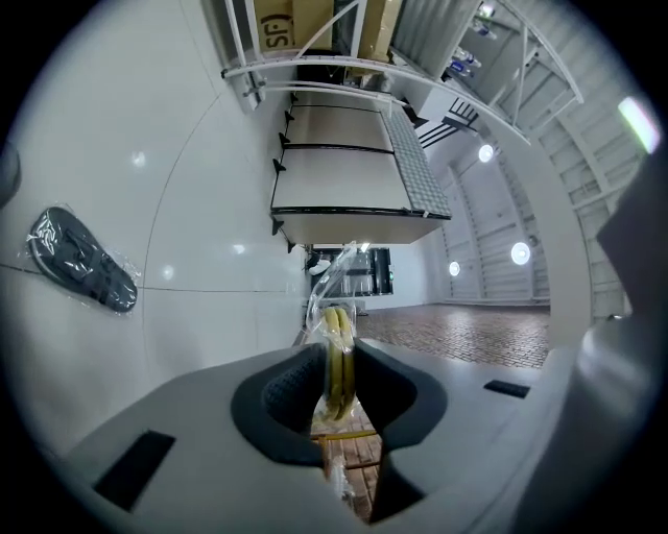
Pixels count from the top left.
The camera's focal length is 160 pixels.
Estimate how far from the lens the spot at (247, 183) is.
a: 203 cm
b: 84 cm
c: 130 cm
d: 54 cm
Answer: b
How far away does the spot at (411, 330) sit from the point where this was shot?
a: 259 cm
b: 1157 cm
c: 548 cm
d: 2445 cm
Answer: a
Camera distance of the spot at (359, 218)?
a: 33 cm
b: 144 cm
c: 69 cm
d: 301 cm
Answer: b
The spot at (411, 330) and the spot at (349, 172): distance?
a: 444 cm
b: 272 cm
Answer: b
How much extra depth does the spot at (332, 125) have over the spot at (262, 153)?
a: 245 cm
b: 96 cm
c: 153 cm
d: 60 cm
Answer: d
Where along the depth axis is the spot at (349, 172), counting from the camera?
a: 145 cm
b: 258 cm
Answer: a
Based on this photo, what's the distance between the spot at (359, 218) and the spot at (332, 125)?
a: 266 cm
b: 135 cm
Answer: b
